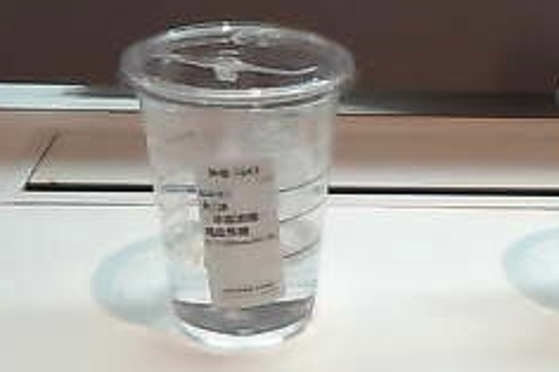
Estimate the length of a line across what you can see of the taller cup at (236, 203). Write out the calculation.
Actual size ≈ 14.0 cm
Edges: (236, 24), (236, 344)
Size in the image = 344 - 24 = 320 px
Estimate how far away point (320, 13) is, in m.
0.718
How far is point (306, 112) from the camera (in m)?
0.430
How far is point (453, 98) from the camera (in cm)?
75.0
